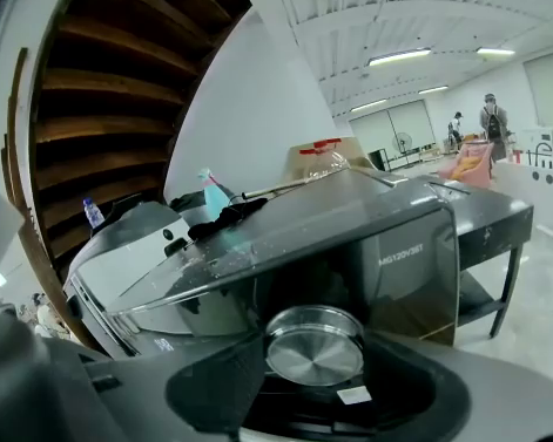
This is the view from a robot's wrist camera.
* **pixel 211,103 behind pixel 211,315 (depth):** 4.3 ft
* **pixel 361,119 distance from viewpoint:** 16.8 ft
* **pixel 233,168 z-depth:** 5.2 ft
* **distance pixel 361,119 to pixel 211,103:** 18.0 ft
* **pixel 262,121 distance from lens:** 4.6 ft
